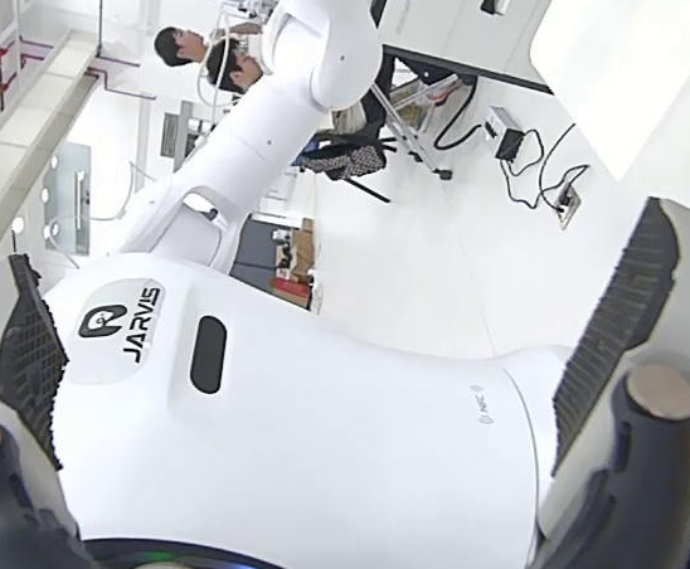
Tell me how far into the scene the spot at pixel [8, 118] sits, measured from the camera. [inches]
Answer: approximately 210.6 inches
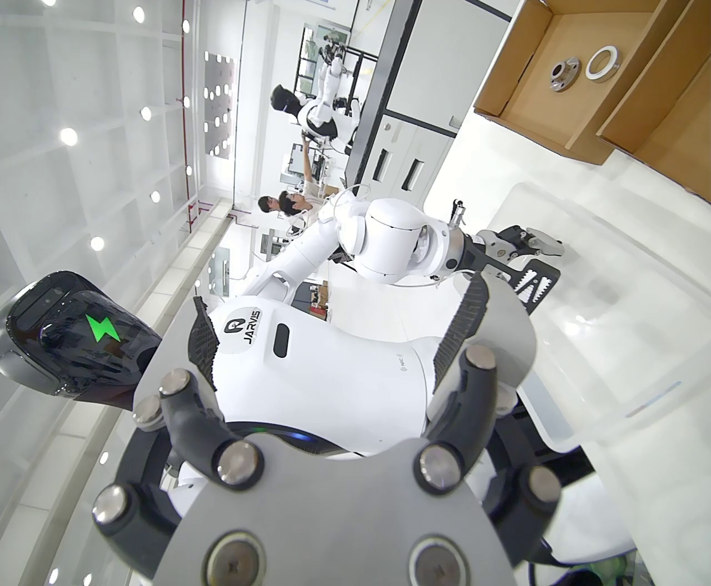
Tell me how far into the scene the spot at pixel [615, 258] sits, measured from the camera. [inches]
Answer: approximately 12.2 inches
